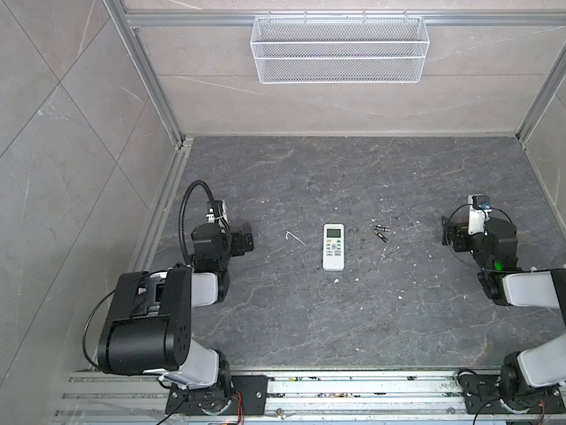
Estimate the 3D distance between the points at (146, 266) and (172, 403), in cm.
35.0
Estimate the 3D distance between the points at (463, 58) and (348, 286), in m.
0.713
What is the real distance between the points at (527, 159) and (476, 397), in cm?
79.6
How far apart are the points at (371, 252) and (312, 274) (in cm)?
16.6
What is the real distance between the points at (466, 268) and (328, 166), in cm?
49.5
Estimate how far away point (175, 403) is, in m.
0.739
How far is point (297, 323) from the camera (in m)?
0.847
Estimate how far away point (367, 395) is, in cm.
76.3
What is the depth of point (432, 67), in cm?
104.9
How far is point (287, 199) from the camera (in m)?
1.070
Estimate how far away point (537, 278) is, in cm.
59.7
